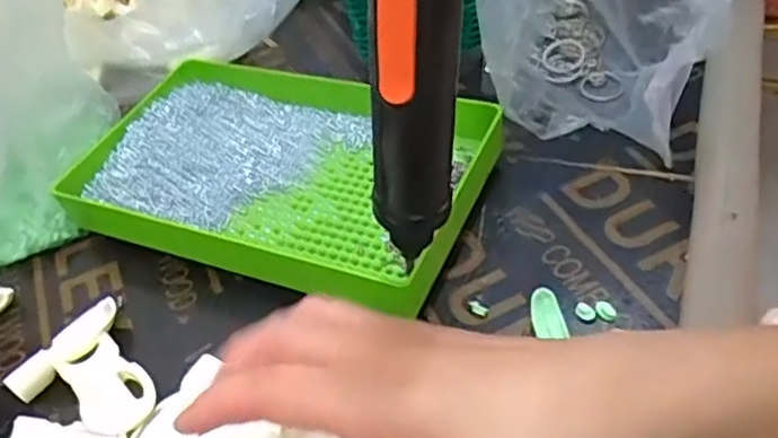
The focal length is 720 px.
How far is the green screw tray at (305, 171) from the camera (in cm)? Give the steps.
Endpoints: (108, 131), (468, 217)
True size ≈ 23.1 cm
Apparent size = √((468 − 108)² + (217 − 131)²) = 370 px
Depth = focal length × true size / apparent size = 720 × 23.1 / 370 = 45.0 cm
